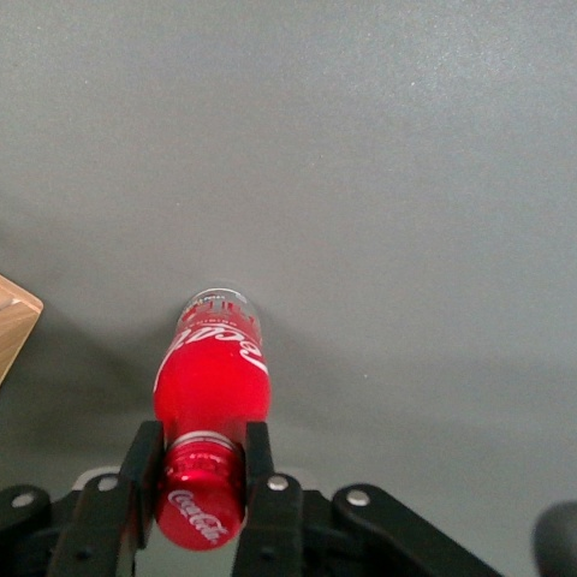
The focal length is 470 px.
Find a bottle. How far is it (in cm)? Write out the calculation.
Pixel: (212, 385)
Edges: (158, 419), (265, 419)
Size in the image = 265 - 158 = 107 px
Physical size ≈ 4.3 cm
Distance = focal length × physical size / size in the image = 470 × 4.3 / 107 = 18.9 cm
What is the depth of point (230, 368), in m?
0.195
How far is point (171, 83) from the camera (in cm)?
27.6
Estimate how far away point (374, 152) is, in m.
0.285
